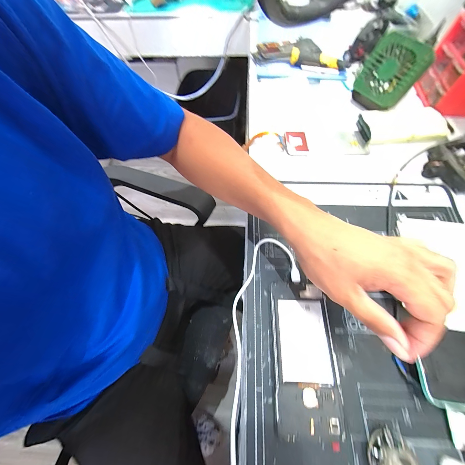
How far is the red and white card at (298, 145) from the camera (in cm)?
39.5
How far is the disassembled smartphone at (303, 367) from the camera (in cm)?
24.0
